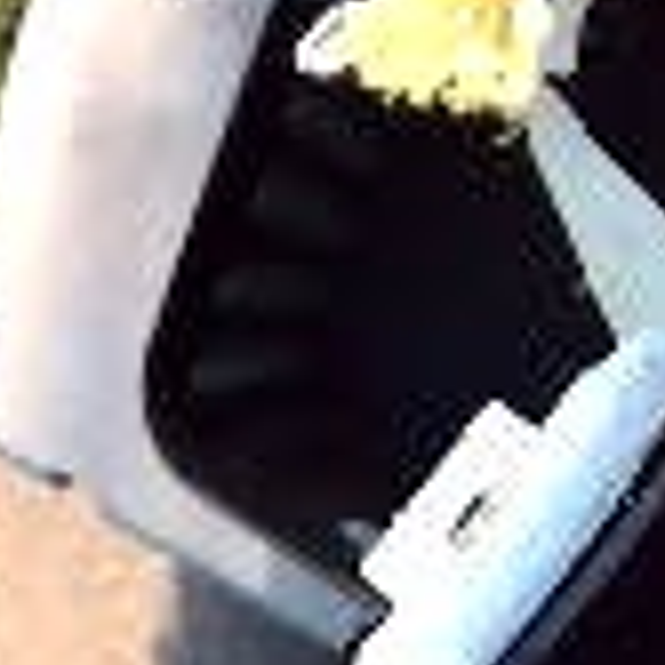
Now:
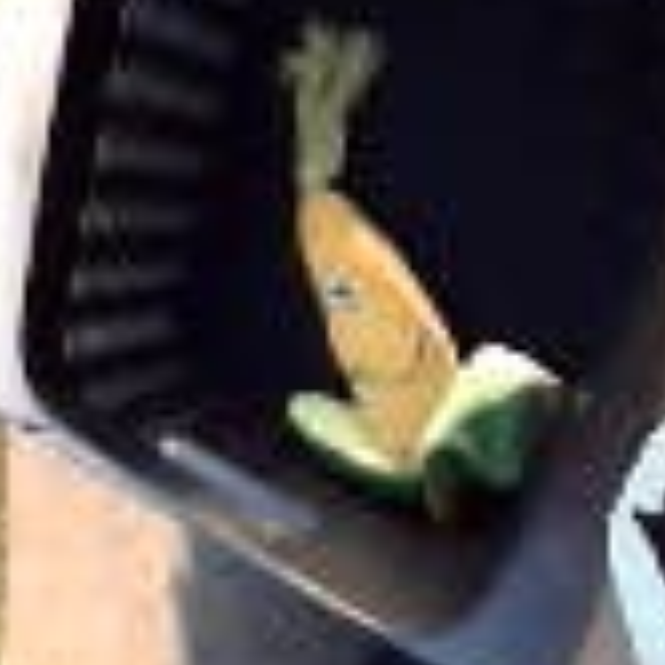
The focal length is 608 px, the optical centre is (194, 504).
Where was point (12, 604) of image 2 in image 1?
out of view
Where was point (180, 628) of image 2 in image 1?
out of view
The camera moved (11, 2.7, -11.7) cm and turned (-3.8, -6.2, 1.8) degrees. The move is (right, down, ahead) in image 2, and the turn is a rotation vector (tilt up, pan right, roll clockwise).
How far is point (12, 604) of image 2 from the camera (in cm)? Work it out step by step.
Same point in image 1: out of view, so can't triangulate
Depth: about 180.2 cm
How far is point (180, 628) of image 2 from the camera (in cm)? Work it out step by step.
Same point in image 1: out of view, so can't triangulate
Depth: about 136.0 cm
